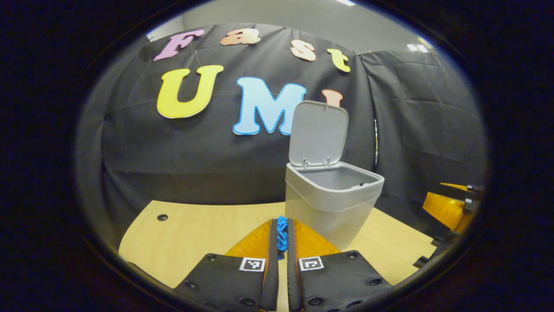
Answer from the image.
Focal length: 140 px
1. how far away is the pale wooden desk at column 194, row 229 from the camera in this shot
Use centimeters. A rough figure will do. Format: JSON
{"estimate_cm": 40}
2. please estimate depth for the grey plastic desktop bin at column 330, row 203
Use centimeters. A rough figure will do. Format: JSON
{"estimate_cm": 22}
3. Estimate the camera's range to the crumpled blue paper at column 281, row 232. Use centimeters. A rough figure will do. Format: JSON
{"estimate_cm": 11}
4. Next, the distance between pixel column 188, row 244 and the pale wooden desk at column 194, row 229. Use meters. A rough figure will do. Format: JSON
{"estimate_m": 0.09}
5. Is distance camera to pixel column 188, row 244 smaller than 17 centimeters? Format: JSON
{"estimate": false}
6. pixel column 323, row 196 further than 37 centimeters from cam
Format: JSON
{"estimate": false}
